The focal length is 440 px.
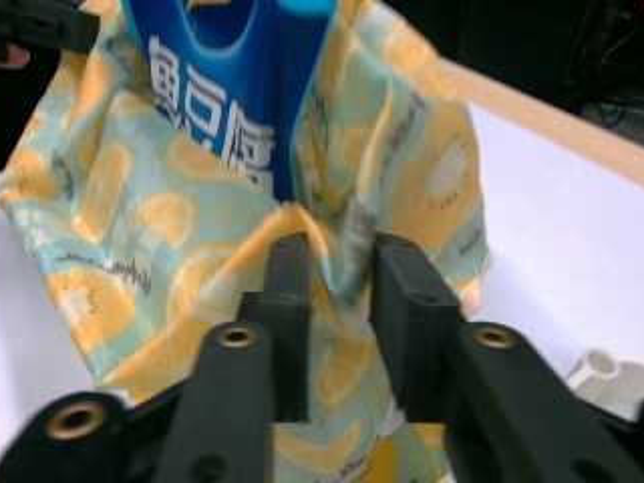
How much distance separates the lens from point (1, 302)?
11.95 inches

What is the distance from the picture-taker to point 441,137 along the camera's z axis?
124 millimetres

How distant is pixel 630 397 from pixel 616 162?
0.27 metres

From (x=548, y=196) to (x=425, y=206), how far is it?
286 millimetres

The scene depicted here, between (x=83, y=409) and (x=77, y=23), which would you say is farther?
(x=77, y=23)

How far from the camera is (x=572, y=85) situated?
1.59 m

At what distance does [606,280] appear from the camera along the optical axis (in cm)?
30.5

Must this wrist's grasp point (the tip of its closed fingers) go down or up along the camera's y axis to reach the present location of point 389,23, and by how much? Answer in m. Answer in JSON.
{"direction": "up", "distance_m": 0.070}

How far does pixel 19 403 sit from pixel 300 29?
0.27m

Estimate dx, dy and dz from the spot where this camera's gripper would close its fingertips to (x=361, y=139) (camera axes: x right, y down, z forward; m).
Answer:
(0.007, -0.035, 0.010)

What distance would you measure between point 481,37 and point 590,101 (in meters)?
0.52

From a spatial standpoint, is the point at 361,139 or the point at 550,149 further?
the point at 550,149

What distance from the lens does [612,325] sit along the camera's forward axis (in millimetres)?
281

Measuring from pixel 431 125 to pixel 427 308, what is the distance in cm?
6.3

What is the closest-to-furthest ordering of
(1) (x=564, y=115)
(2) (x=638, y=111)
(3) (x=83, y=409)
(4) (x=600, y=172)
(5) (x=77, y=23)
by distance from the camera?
(3) (x=83, y=409) < (5) (x=77, y=23) < (4) (x=600, y=172) < (1) (x=564, y=115) < (2) (x=638, y=111)

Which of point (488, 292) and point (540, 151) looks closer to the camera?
point (488, 292)

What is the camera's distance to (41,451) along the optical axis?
5.1cm

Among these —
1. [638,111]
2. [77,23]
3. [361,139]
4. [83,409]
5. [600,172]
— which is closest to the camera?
[83,409]

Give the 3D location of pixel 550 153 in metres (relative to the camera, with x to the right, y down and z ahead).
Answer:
(0.210, -0.081, 0.410)

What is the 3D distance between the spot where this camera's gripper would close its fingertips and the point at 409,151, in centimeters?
3.6

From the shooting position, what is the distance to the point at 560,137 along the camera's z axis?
1.481 feet

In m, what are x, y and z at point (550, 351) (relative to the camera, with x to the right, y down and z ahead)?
(0.138, 0.066, 0.269)

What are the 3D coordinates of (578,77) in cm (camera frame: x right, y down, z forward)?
(91.7, -58.8, 159.6)

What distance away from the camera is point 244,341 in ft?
0.22

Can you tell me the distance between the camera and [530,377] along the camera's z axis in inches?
2.36

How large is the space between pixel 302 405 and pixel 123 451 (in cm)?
2.9

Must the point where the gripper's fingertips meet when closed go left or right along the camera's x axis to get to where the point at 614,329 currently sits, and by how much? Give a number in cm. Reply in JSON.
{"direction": "right", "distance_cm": 17.8}
